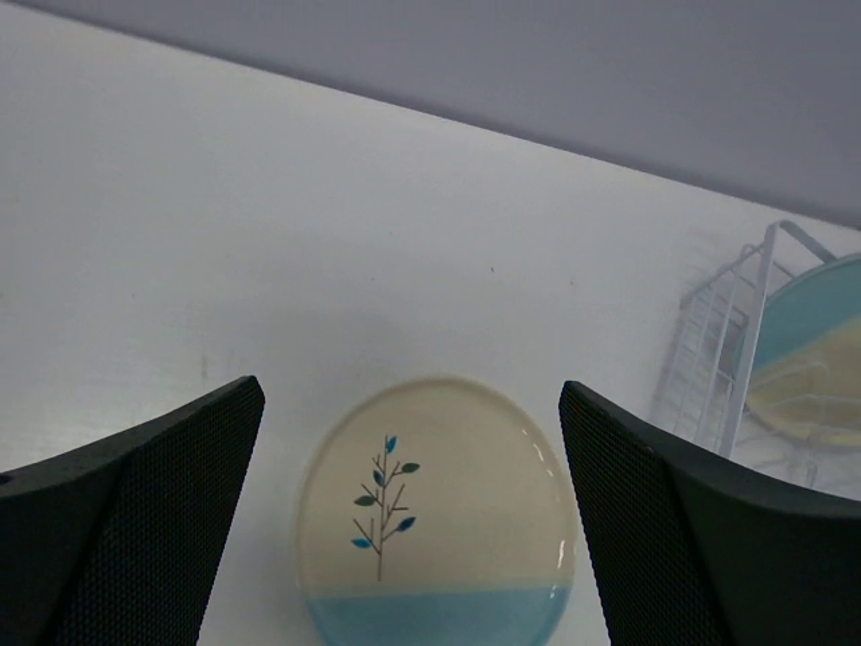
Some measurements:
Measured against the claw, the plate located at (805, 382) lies right.
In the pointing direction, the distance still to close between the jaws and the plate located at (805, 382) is 17 cm.
